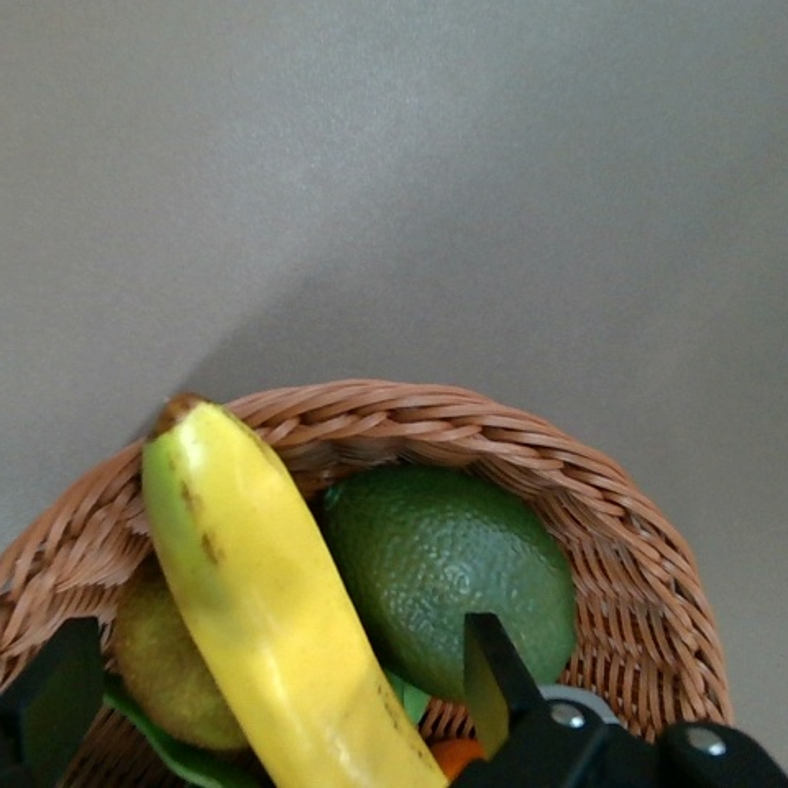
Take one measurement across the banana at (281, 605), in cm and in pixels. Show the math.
True size: about 3.6 cm
Edge pixels: (199, 647), (338, 577)
Size in the image = sqrt((338 - 199)^2 + (647 - 577)^2) = 156 px
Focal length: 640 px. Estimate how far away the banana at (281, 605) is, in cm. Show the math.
Distance from the camera = focal length * true size / size in the image = 640 * 3.6 / 156 = 14.8 cm
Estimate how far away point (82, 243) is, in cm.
22.0
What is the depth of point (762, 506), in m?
0.273
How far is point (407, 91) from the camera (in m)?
0.231
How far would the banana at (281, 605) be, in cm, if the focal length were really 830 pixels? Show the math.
Distance from the camera = focal length * true size / size in the image = 830 * 3.6 / 156 = 19.2 cm
